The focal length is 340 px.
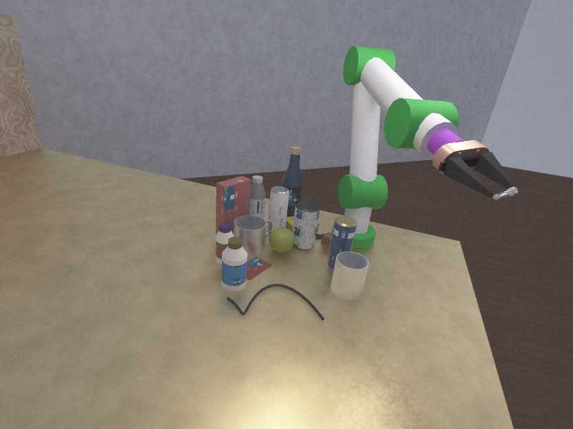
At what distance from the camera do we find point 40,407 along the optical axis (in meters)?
0.476

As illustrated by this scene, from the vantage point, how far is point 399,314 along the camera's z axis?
2.380 ft

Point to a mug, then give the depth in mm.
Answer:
[252, 237], 848 mm

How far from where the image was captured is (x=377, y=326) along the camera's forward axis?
0.686 m

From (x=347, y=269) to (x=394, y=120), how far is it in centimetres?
32.0

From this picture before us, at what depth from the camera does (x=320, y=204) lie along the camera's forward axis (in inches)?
112.98

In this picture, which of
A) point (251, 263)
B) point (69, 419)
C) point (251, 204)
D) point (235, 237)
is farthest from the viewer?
point (251, 204)

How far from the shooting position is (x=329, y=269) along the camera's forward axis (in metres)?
0.851

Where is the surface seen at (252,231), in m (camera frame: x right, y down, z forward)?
(-0.085, 0.042, 0.841)

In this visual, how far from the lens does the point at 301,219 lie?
0.884m

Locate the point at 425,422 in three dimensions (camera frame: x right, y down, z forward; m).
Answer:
(0.210, 0.315, 0.511)

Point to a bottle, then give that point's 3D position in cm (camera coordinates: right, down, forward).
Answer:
(293, 180), at (2.0, -10.2, 101.1)

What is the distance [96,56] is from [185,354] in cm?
258.0

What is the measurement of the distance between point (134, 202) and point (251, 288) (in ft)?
1.859

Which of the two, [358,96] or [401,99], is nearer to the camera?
[401,99]

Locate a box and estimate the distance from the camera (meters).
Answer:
[232, 200], 0.894 meters

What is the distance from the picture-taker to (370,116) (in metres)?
0.886

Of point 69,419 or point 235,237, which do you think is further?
point 235,237

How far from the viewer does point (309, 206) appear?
0.889 m

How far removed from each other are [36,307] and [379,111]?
0.890 metres
